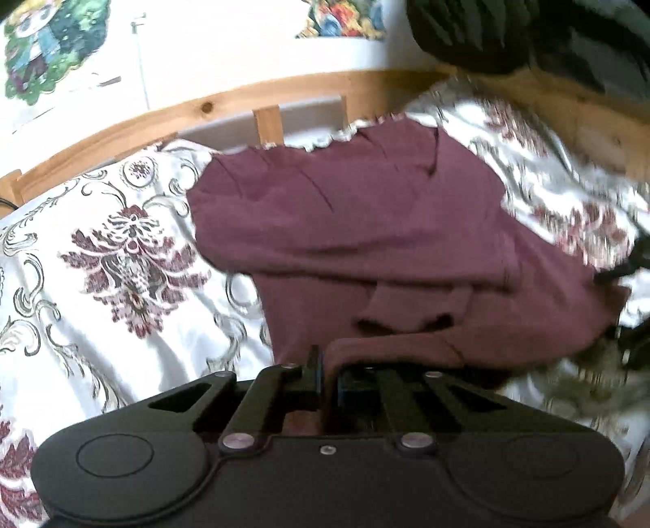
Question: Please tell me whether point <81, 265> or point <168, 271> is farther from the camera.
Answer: point <168, 271>

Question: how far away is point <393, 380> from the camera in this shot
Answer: 9.2 centimeters

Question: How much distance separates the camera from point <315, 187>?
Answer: 40.3 centimeters

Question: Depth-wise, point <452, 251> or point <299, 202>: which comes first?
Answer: point <452, 251>

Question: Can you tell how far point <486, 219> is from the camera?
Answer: 34.7 centimeters

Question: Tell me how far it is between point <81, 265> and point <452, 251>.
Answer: 38.2 centimeters

